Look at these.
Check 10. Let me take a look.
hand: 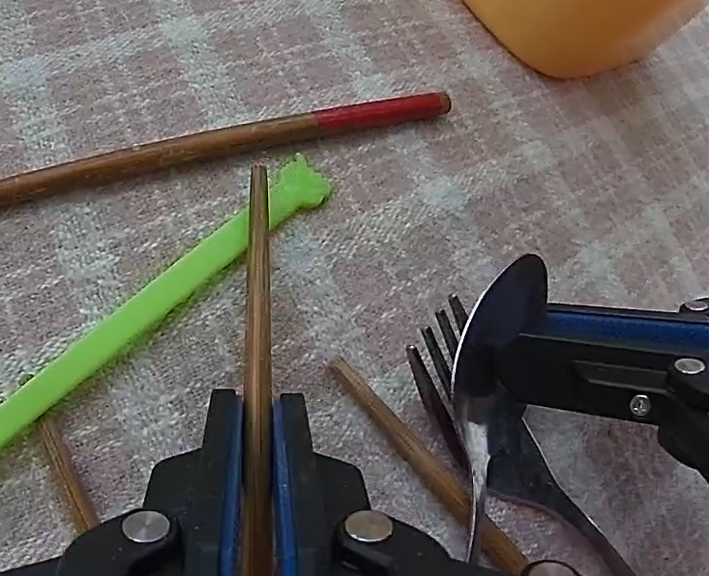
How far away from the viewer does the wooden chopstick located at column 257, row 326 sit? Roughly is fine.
approximately 129 mm

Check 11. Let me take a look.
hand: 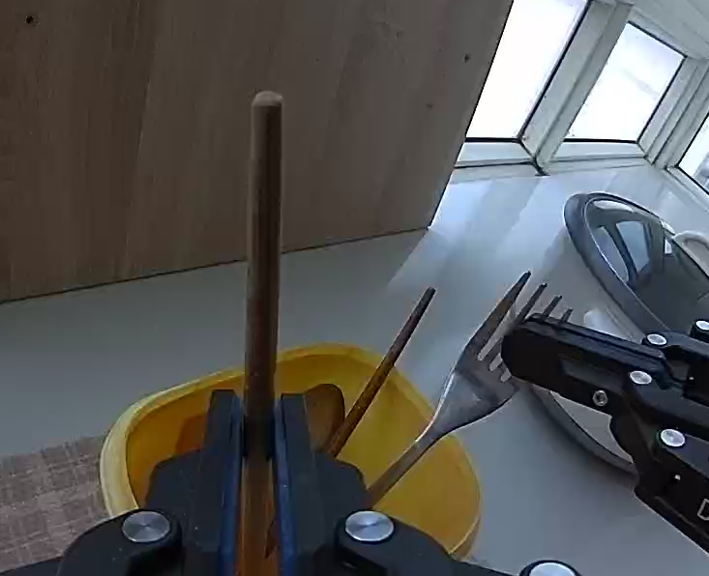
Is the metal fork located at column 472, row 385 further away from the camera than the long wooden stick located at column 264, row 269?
yes

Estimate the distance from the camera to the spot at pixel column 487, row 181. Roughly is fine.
approximately 882 mm

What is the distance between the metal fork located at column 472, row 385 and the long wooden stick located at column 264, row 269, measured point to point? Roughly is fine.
approximately 123 mm

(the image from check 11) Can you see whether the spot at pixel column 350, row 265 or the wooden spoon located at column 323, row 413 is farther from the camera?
the spot at pixel column 350, row 265

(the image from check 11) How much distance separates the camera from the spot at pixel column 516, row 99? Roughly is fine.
approximately 942 mm

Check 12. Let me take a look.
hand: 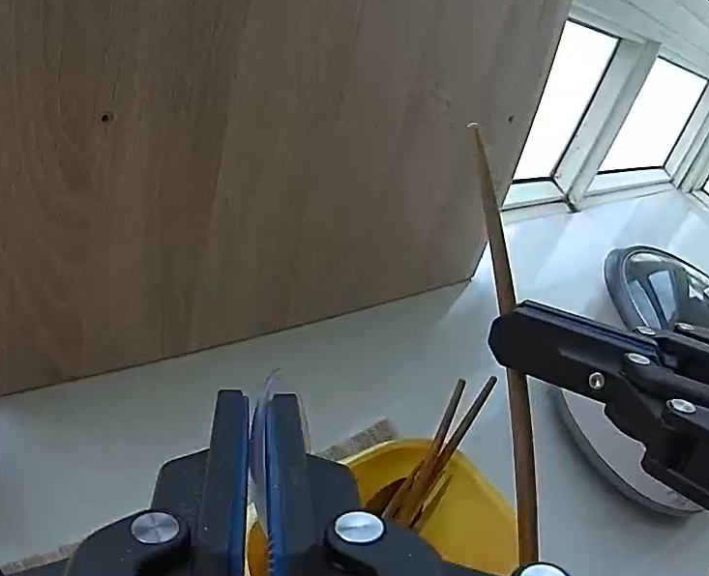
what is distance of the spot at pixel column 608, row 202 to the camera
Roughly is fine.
approximately 1153 mm

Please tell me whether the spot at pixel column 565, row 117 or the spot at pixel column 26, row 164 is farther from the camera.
the spot at pixel column 565, row 117

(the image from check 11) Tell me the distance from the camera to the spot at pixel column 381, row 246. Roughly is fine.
approximately 630 mm

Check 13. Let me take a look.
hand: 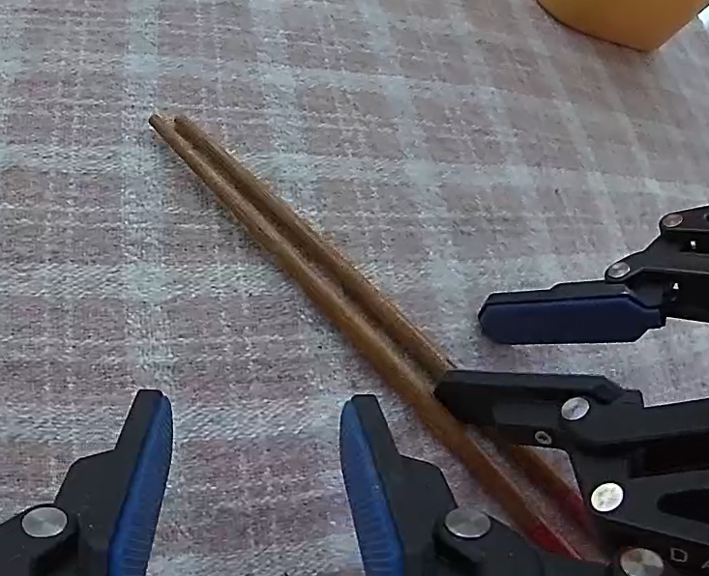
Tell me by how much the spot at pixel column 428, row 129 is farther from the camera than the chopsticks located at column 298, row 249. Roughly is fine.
approximately 44 mm

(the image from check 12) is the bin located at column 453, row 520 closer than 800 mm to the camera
yes

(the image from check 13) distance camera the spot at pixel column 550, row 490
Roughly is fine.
approximately 179 mm

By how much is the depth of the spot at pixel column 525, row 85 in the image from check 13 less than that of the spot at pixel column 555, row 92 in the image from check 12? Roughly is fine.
616 mm

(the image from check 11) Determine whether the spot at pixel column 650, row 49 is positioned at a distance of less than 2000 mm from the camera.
yes

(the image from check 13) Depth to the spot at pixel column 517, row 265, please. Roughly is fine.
approximately 215 mm

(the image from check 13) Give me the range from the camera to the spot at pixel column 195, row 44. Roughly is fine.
approximately 196 mm

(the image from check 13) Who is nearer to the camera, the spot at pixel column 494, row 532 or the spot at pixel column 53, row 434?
the spot at pixel column 494, row 532

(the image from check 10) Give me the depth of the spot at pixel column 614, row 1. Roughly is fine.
approximately 170 mm

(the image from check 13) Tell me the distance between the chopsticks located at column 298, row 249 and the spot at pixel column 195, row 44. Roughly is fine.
approximately 87 mm

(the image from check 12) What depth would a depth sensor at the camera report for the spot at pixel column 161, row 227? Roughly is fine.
approximately 385 mm

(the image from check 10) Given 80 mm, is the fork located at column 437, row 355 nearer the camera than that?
no

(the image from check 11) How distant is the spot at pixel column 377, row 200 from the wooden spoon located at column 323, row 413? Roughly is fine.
approximately 354 mm

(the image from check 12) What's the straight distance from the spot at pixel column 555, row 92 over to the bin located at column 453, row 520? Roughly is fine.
approximately 761 mm

